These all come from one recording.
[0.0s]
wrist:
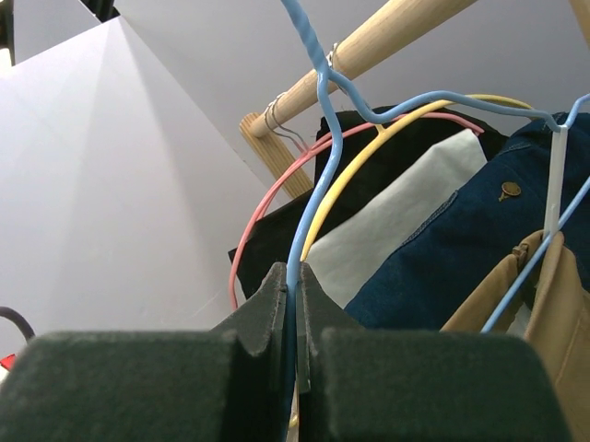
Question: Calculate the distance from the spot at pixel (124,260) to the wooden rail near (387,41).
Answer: Straight line: 701 millimetres.

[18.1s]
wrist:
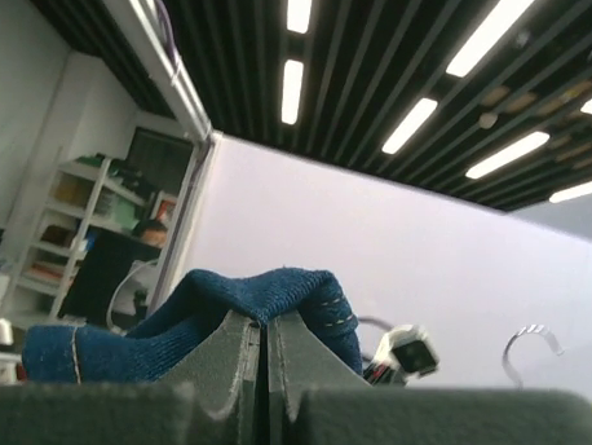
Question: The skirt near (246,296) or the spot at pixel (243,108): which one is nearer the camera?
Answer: The skirt near (246,296), by the look of it.

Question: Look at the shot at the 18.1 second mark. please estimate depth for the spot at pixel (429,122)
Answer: I'd say 3600 millimetres.

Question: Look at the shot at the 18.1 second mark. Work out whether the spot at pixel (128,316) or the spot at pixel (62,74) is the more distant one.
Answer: The spot at pixel (62,74), it's more distant.

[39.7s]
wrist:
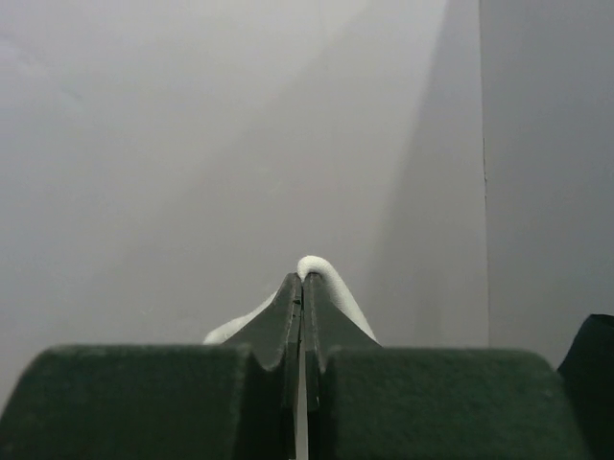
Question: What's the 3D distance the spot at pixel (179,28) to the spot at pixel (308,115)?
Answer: It's about 189 millimetres.

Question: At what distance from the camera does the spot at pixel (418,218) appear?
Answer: 622 millimetres or so.

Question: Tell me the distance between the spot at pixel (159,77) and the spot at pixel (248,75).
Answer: It comes to 109 millimetres.

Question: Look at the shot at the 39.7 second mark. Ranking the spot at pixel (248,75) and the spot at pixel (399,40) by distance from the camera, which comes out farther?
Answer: The spot at pixel (399,40) is the more distant one.

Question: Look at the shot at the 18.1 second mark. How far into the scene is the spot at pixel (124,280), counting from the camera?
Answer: Approximately 1050 millimetres.

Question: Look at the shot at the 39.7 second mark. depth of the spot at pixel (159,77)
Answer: Somewhere near 434 millimetres.

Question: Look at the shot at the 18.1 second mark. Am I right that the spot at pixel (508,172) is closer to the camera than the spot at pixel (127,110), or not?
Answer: Yes.

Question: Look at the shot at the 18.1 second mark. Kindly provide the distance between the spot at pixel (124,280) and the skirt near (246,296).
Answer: Roughly 996 millimetres in a straight line.

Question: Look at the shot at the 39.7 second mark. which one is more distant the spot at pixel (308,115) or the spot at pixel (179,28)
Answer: The farther one is the spot at pixel (308,115).

